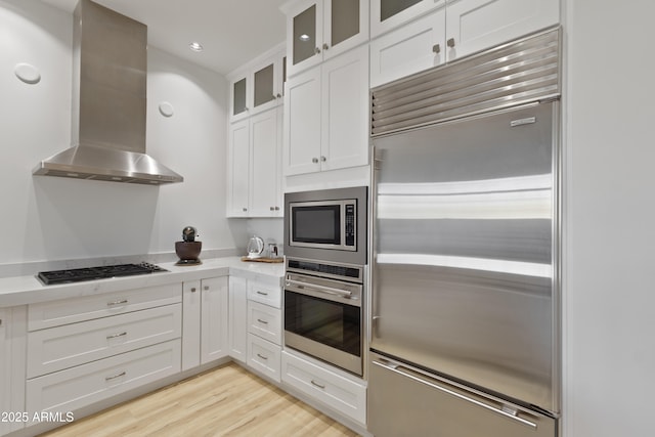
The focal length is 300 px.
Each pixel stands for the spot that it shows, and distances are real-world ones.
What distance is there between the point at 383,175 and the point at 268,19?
1.75 metres

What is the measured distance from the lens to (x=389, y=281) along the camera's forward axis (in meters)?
1.62

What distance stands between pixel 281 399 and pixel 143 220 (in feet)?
6.55

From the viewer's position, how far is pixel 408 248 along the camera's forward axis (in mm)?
1543

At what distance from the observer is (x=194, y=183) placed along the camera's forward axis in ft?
10.4

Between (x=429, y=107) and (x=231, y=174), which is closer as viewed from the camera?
(x=429, y=107)

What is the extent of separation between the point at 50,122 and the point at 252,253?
1.93 metres

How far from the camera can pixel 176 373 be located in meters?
2.37

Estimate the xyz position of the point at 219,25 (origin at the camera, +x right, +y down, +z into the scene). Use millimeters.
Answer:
(-893, -1600, 2492)

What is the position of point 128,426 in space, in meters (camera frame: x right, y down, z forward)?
(-1.25, 1.31, 1.89)

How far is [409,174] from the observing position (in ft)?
5.07

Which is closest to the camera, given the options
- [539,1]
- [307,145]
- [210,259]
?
[539,1]

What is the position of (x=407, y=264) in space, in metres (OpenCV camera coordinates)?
(0.41, 0.24, 1.54)

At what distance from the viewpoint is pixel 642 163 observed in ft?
3.22

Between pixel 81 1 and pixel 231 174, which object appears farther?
pixel 231 174

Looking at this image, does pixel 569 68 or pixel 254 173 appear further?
pixel 254 173

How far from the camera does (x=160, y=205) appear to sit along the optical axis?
291 centimetres

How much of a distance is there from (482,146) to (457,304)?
0.71m

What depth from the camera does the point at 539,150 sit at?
1.16 metres

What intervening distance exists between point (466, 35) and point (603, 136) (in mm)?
716

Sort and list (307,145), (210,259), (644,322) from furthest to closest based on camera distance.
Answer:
1. (210,259)
2. (307,145)
3. (644,322)

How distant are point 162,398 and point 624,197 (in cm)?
286

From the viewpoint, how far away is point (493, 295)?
1.26 meters
